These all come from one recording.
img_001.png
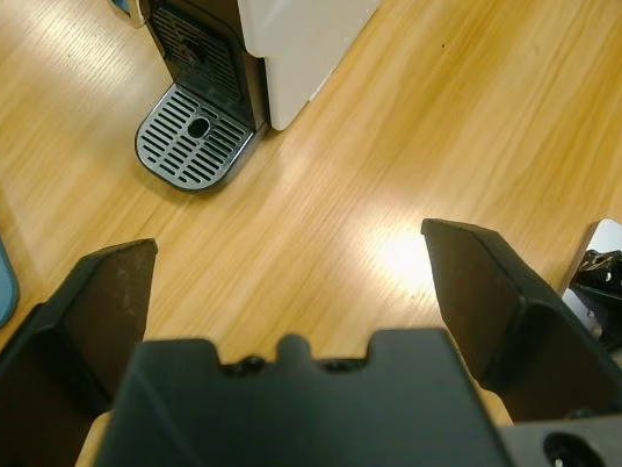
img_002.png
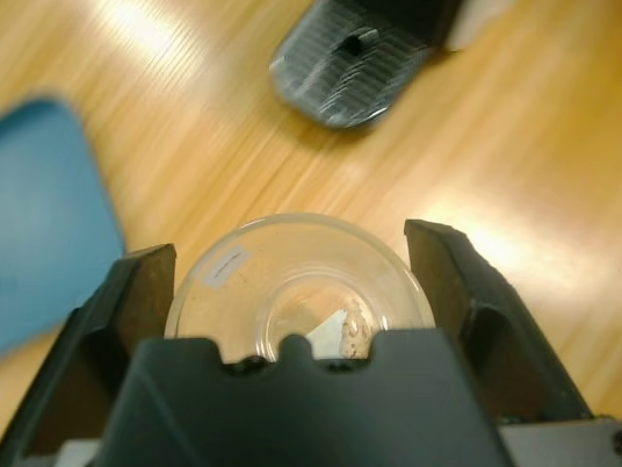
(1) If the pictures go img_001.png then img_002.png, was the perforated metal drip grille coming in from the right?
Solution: no
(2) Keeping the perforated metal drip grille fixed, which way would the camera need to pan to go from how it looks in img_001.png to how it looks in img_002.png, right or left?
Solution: left
